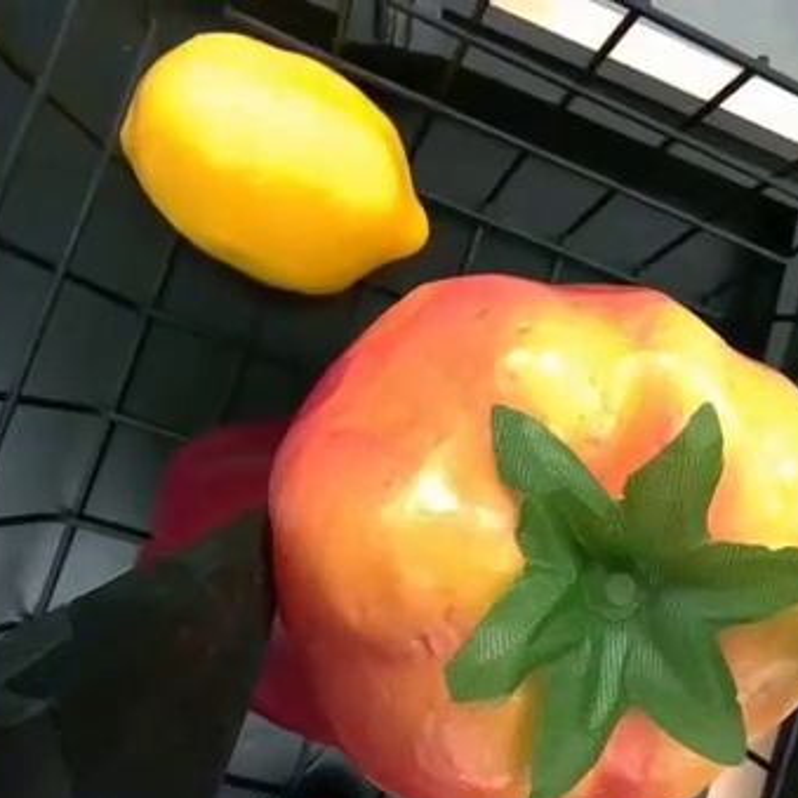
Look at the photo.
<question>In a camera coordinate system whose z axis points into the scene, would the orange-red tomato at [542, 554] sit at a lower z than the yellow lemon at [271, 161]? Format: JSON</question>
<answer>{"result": "yes"}</answer>
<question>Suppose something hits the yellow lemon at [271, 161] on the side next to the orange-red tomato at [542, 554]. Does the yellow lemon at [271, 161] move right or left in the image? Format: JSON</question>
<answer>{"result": "left"}</answer>
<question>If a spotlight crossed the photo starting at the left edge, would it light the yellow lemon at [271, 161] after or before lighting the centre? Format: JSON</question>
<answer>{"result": "before"}</answer>
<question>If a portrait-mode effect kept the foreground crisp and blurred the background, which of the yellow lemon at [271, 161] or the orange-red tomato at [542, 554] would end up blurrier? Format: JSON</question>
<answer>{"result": "the yellow lemon"}</answer>
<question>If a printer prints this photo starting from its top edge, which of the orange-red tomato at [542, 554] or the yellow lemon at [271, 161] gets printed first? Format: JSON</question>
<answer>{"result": "the yellow lemon"}</answer>
